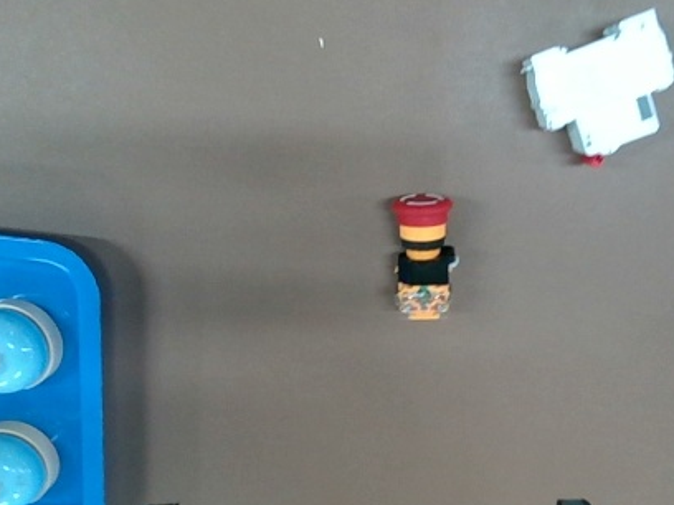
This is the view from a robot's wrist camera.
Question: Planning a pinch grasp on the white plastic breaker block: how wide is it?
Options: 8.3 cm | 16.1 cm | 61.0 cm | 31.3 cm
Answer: 8.3 cm

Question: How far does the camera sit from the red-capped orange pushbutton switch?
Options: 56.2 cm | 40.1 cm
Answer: 40.1 cm

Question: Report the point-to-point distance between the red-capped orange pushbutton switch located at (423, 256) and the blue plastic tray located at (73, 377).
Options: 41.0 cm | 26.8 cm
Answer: 26.8 cm

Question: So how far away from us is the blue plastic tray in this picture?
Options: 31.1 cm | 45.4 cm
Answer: 45.4 cm

